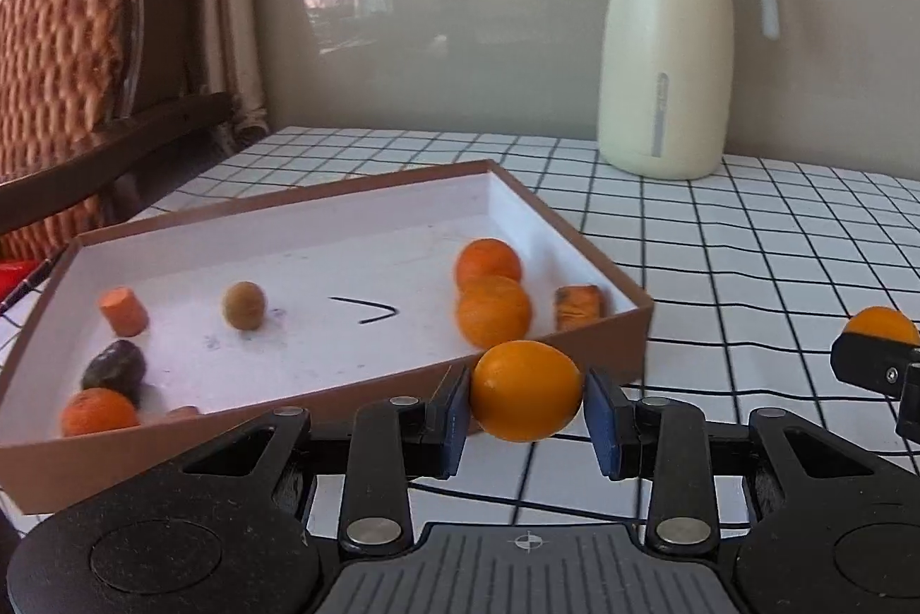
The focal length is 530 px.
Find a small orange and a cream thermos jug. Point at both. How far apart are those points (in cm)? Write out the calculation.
Small orange: pixel (488, 256), depth: about 29.8 cm
Cream thermos jug: pixel (668, 26), depth: about 43.1 cm
Offset in the image plane: about 25.2 cm
Depth offset = 43.1 - 29.8 = 13.3 cm
Straight-line distance = sqrt(offset in the image plane^2 + depth offset^2) = sqrt(25.2^2 + 13.3^2) = 28.5 cm
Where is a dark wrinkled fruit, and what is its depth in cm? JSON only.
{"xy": [119, 367], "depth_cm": 19.8}
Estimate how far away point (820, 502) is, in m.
0.06
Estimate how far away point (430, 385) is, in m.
0.20
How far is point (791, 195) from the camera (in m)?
0.47
